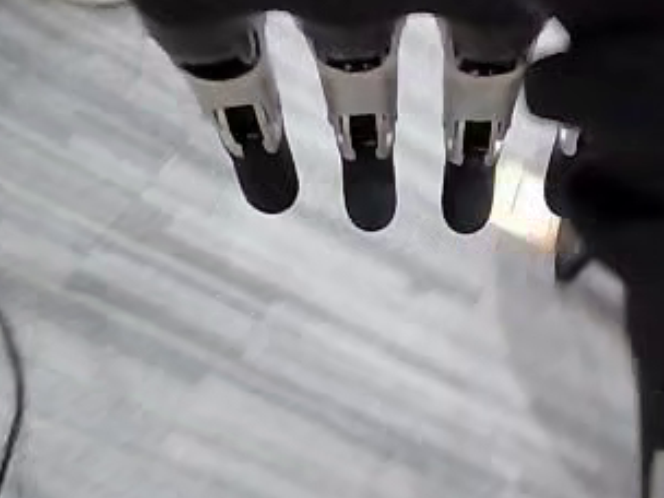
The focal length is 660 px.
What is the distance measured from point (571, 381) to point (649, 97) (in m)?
0.90

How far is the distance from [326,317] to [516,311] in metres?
0.29

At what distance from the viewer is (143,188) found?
34.85 inches

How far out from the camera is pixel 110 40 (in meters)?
1.02

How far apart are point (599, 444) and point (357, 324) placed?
36.9cm

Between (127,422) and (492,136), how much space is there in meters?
0.63

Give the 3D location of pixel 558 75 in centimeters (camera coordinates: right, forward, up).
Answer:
(2.2, 6.5, 1.6)

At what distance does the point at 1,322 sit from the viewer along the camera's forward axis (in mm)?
741

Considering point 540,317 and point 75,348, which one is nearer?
point 75,348

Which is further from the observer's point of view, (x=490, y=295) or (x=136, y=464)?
(x=490, y=295)

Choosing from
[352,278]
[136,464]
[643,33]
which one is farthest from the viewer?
[352,278]

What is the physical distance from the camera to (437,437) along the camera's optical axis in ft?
2.52

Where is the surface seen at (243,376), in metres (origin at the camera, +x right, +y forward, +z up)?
(-0.100, 0.761, -0.146)

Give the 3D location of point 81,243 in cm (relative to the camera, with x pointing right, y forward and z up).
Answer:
(-27.6, 81.6, -0.1)

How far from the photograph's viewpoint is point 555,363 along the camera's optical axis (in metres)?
0.89

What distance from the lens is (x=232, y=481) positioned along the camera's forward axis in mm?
685

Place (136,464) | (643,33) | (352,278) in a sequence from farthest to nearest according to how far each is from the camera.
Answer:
(352,278)
(136,464)
(643,33)

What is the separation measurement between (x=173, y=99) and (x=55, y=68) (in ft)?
0.46

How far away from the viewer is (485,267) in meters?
0.96

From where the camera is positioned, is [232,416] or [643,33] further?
[232,416]

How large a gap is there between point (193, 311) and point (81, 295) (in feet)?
0.37

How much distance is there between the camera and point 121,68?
3.257ft

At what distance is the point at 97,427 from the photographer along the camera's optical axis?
69.5cm
